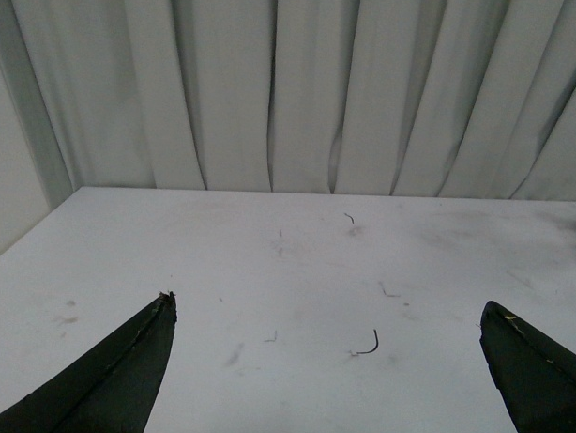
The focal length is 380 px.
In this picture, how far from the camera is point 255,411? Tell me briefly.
Point 255,411 is at a depth of 341mm.

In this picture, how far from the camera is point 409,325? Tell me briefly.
Point 409,325 is at a depth of 436mm.

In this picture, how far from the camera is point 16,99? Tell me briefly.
Point 16,99 is at a depth of 551mm.

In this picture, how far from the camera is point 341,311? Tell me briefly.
Point 341,311 is at a depth of 454mm.

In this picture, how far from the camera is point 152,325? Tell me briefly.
Point 152,325 is at a depth of 85mm.

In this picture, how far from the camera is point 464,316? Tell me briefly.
Point 464,316 is at a depth of 450mm.

